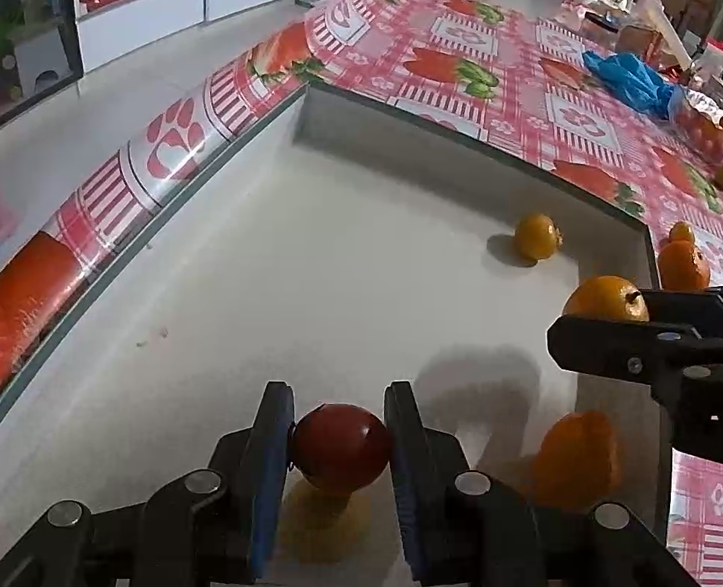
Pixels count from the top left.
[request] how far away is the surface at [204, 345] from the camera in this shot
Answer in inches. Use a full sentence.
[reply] Seen from the camera, the surface at [204, 345] lies at a depth of 6.6 inches.
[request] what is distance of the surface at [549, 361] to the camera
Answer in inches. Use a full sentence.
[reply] The surface at [549, 361] has a depth from the camera of 7.7 inches.
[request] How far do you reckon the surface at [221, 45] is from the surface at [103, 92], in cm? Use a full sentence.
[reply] The distance separating the surface at [221, 45] and the surface at [103, 92] is roughly 50.6 centimetres.
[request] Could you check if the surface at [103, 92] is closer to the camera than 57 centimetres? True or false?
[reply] False
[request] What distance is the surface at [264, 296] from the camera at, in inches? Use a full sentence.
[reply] Looking through the camera, the surface at [264, 296] is about 7.4 inches away.
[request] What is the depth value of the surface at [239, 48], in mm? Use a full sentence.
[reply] The z-distance from the camera to the surface at [239, 48] is 1467 millimetres.
